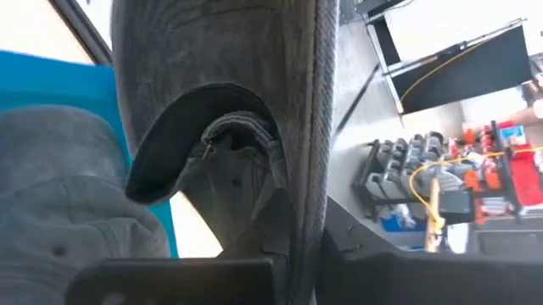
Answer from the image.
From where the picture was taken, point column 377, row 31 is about 417cm away.
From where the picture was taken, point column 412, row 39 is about 402cm away.
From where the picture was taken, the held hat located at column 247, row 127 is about 13cm away.
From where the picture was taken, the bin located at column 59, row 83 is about 28cm away.
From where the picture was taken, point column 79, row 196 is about 21cm away.
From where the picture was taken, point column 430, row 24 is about 383cm away.
